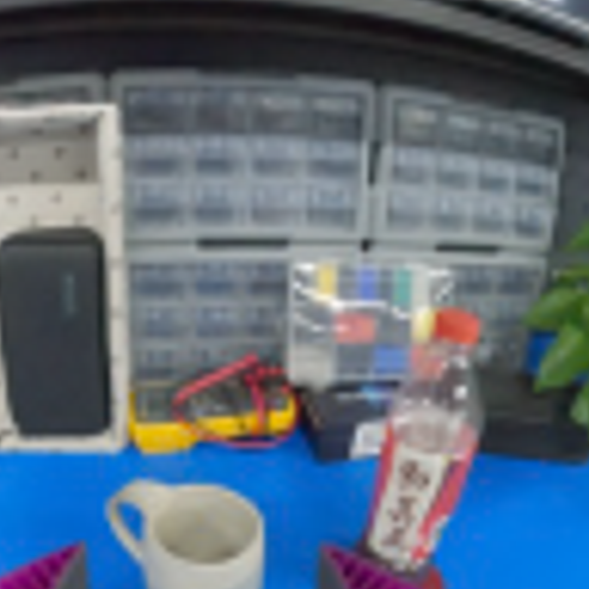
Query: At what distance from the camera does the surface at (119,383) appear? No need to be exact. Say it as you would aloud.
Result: twenty inches
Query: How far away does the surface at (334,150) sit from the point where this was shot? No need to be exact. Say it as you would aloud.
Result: twenty-two inches
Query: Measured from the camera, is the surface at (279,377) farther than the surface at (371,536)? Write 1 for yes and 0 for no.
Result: 1
